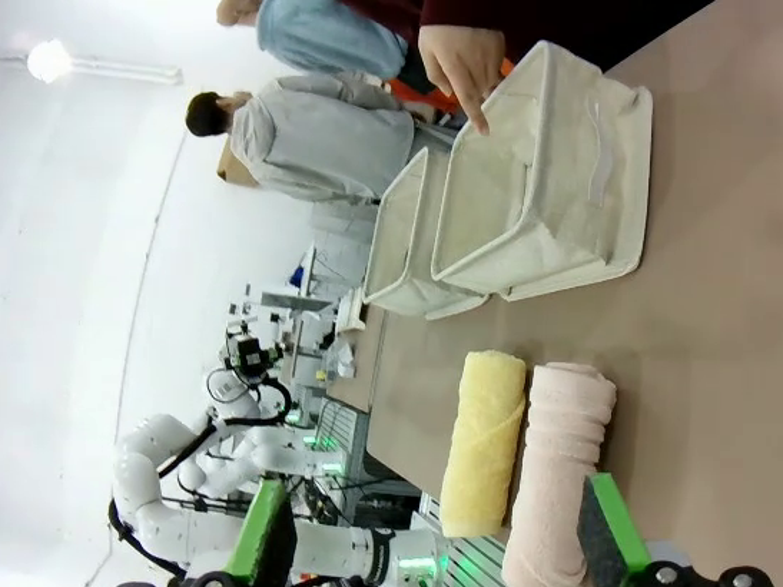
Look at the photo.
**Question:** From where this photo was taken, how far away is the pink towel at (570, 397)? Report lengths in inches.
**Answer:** The pink towel at (570, 397) sits about 17.5 in away.

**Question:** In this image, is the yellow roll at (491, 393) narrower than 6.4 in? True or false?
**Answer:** True

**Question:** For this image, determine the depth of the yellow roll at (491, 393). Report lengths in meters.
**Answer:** Approximately 0.595 m.

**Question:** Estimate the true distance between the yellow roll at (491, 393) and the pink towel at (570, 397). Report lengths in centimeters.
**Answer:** About 16.1 cm, straight-line.

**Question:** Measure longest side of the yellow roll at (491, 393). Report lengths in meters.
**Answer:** 0.218 m.

